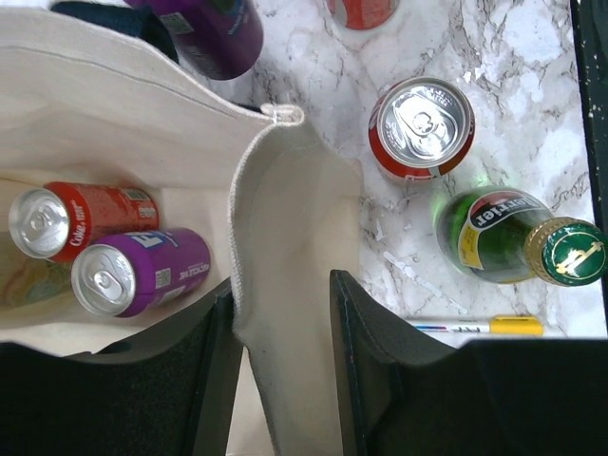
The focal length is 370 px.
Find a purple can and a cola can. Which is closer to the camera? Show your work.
Purple can: pixel (129, 273), depth ≈ 26.9 cm
Cola can: pixel (421, 132), depth ≈ 22.1 cm
Depths: 22.1 < 26.9
Answer: cola can
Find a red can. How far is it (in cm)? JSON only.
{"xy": [55, 218], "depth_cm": 27.8}
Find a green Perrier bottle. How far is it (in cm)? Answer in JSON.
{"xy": [501, 237], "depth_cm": 19.0}
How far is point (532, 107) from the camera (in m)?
0.310
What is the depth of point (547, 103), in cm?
30.7
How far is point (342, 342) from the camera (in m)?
0.110
